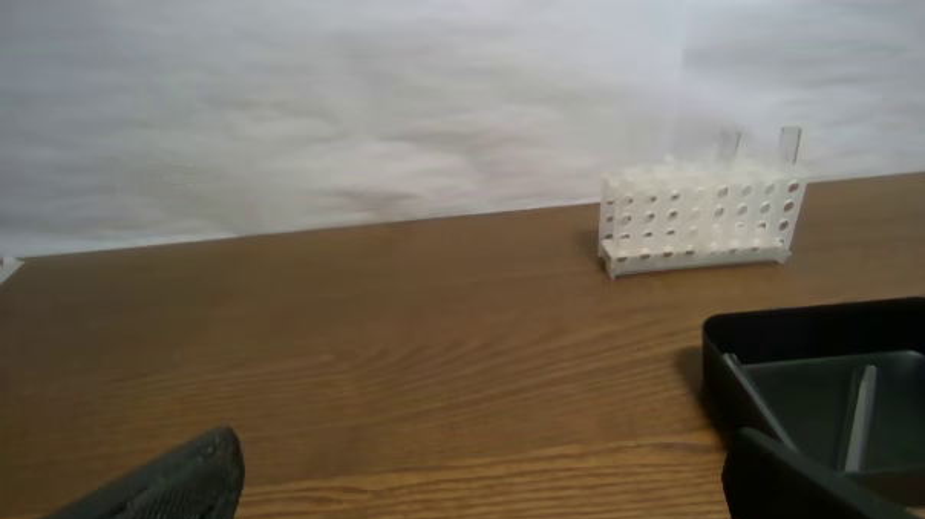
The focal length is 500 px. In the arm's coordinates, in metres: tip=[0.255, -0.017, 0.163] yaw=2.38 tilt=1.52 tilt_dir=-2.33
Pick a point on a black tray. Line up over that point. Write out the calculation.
Black tray: at (849, 377)
Spot straight below the gripper: below the image
Offset right in the image ≈ 0.236 m
Offset up in the image ≈ 0.218 m
Image right, in the arm's axes = (cos(yaw), sin(yaw)) = (cos(2.38), sin(2.38)) = (-0.724, 0.690)
Image up, in the arm's axes = (-sin(yaw), cos(yaw)) = (-0.690, -0.724)
Move = offset right × image right + offset up × image up = 0.236 × (-0.724, 0.690) + 0.218 × (-0.690, -0.724) = (-0.321, 0.005) m
Target = tip + move = (0.255, -0.017) + (-0.321, 0.005) = (-0.066, -0.012) m
Distance to move = √((-0.321)² + 0.005²) = 0.321 m
Lined up before moving (within 0.02 m)? 0.321 ≥ 0.02, so no
